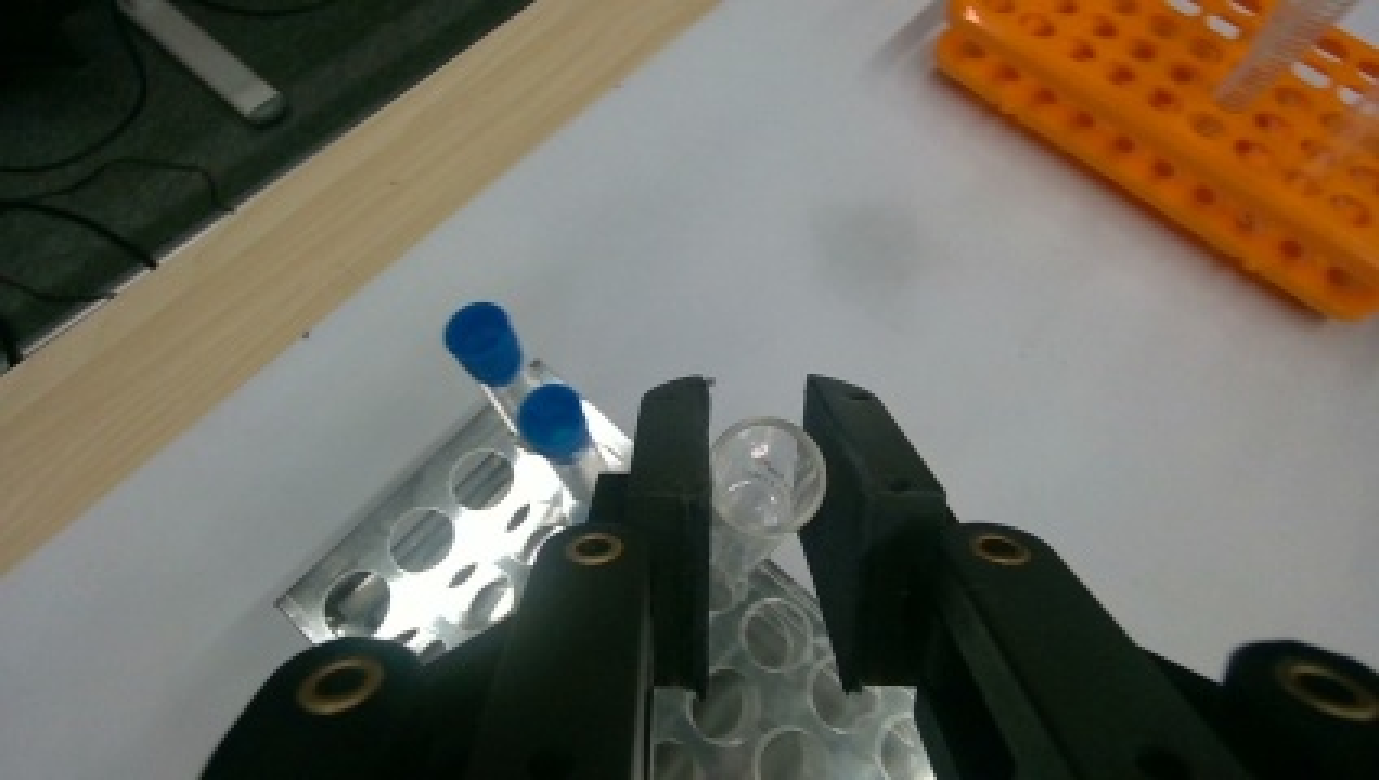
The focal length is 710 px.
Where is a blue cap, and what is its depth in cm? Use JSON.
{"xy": [479, 339], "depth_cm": 16.9}
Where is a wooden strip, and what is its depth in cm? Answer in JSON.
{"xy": [128, 381], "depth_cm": 31.6}
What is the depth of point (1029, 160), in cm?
36.2
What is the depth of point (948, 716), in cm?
7.0
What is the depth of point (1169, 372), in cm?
31.8
